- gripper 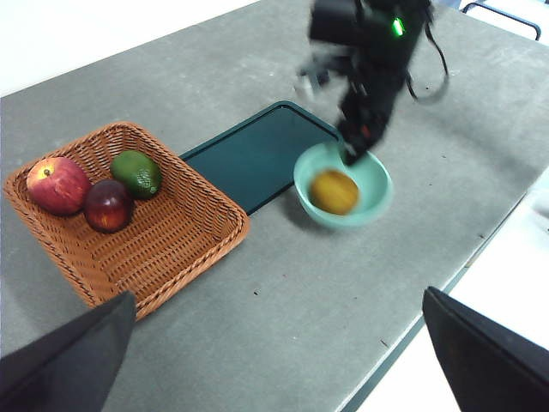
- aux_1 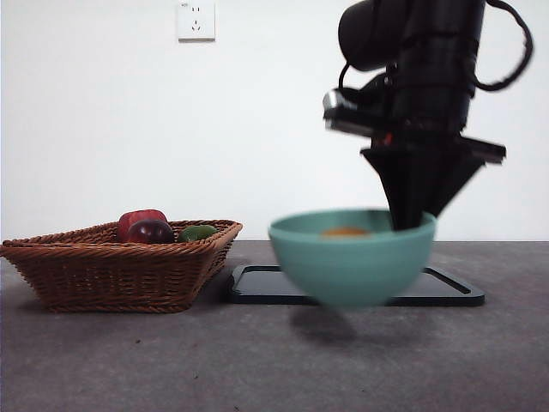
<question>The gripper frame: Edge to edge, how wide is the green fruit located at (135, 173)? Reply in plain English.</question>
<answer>About 0.050 metres, judging by the image.</answer>
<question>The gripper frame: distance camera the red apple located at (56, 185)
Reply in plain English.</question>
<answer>Somewhere near 0.488 metres.</answer>
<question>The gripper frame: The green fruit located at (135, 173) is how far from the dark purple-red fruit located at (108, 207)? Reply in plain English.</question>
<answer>About 0.062 metres, straight-line.</answer>
